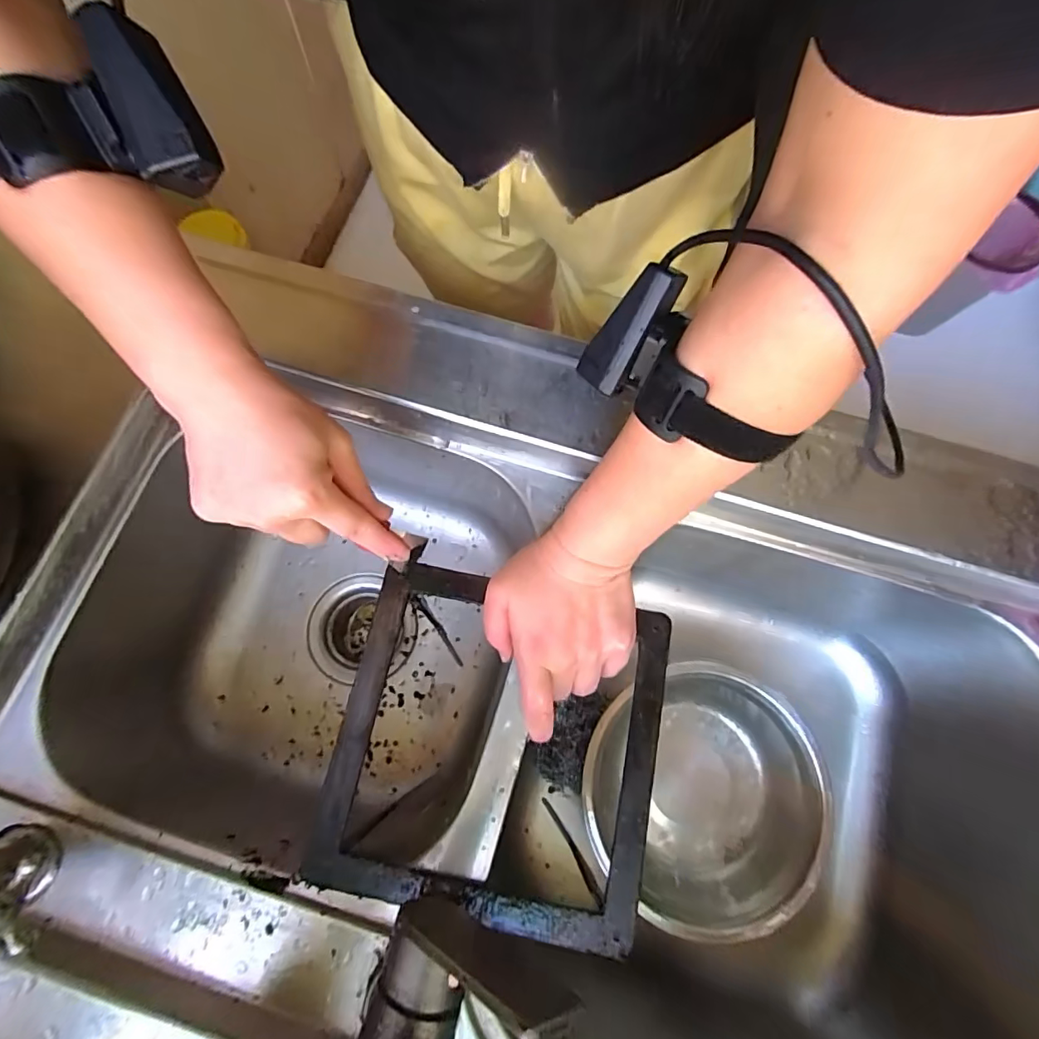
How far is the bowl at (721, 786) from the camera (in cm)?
45.2
